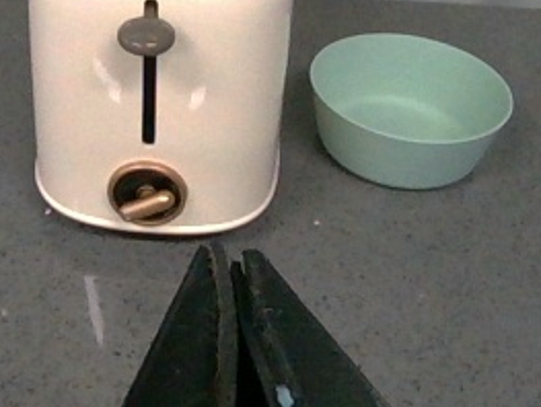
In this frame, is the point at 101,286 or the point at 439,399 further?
the point at 101,286

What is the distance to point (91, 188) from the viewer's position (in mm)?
407

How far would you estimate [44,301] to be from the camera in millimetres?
403

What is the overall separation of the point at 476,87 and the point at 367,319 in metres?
0.189

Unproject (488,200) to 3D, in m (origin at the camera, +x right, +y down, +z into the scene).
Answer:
(0.125, -0.003, 0.504)

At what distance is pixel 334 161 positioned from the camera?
1.693 feet

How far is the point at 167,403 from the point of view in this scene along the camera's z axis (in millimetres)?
73

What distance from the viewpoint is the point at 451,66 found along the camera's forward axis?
54.7 centimetres

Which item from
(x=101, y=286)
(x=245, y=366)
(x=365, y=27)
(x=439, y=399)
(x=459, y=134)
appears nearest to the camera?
(x=245, y=366)

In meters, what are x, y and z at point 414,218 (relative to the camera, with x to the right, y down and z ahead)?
(0.079, 0.007, 0.483)

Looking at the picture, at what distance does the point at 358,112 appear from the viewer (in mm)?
550

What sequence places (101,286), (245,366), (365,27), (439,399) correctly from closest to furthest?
(245,366) → (439,399) → (101,286) → (365,27)

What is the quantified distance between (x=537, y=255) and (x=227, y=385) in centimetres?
42.0

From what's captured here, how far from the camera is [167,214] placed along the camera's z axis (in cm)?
41.0

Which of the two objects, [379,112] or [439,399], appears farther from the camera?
[379,112]

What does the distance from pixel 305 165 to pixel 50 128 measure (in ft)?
0.568

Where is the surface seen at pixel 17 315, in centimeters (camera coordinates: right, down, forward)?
(-12.2, 5.4, 39.2)

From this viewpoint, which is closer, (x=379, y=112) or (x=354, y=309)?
(x=354, y=309)

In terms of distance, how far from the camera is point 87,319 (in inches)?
15.64

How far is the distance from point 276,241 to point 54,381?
145 millimetres

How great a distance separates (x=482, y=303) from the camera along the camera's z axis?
0.438 metres

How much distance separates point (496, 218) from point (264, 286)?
42.0cm

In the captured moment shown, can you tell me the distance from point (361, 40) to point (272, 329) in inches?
19.07
